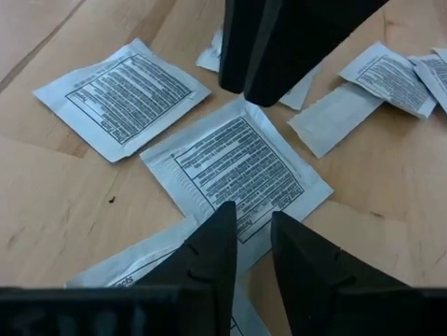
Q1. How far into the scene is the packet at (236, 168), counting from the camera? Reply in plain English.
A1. The packet at (236, 168) lies at roughly 120 millimeters from the camera.

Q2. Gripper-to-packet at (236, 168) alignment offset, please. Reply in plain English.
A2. Relative to where the gripper currently aims, the packet at (236, 168) lies 6 millimeters left and 15 millimeters up.

